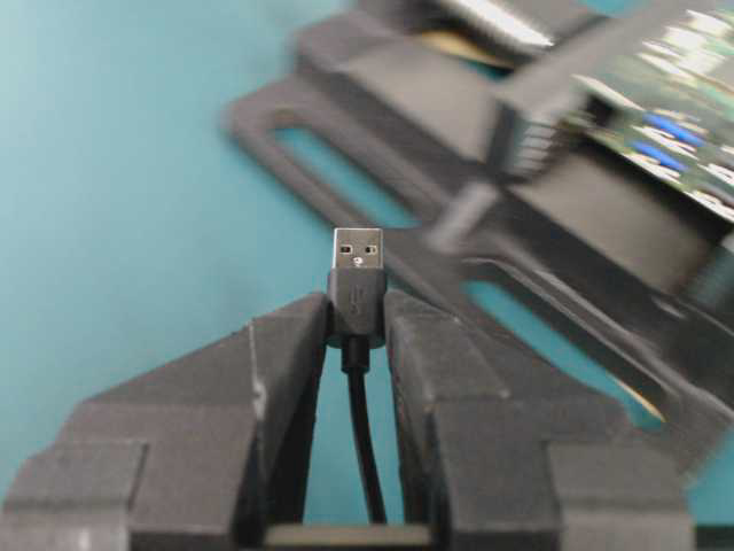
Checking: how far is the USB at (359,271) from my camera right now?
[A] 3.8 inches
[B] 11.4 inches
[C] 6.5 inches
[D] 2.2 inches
C
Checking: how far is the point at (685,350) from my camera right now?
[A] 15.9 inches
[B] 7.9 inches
B
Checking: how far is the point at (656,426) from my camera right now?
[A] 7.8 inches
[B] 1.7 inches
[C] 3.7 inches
A
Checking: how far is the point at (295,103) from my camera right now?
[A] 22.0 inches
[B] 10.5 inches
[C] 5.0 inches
B
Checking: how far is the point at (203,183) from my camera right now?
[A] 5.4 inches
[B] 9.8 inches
B
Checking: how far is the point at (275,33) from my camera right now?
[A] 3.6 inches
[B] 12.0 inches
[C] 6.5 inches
B
